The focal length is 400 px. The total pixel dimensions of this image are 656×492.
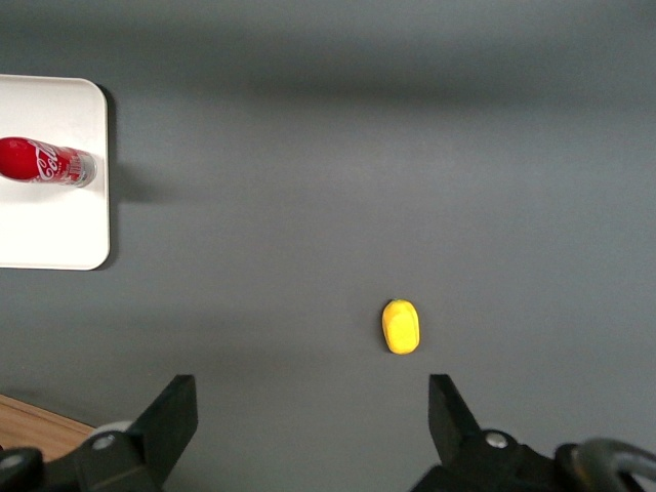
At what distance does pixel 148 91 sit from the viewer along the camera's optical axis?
549 mm

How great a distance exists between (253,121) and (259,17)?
0.142 m

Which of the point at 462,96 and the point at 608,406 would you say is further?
the point at 608,406

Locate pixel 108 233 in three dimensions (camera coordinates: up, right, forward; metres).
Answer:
(0.019, -0.325, 0.567)

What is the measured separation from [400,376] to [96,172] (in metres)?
0.538

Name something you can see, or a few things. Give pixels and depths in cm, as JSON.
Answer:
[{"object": "pale cream-pink tray", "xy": [46, 231], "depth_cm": 56.3}, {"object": "coke bottle", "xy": [46, 164], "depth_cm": 45.8}]

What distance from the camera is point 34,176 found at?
0.453 m

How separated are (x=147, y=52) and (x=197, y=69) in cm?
7.2

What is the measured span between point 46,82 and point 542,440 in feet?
3.004

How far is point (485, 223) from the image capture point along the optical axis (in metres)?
0.588

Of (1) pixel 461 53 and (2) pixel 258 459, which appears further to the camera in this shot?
(2) pixel 258 459

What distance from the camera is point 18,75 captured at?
540 millimetres

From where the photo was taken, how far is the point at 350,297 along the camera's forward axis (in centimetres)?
59.2

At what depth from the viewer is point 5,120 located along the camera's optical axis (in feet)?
1.792

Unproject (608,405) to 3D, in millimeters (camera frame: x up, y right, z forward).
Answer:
(-255, 442, 627)

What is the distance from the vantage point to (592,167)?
0.585 meters

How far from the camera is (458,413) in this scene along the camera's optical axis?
0.110 meters
